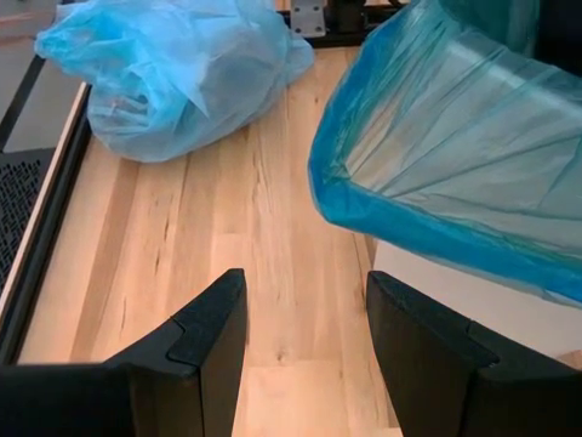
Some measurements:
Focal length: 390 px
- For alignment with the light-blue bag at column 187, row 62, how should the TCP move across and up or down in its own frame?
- It's 0.110 meters to the left and 0.074 meters up.
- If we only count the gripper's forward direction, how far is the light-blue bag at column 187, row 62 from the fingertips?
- 0.360 meters along the approach axis.
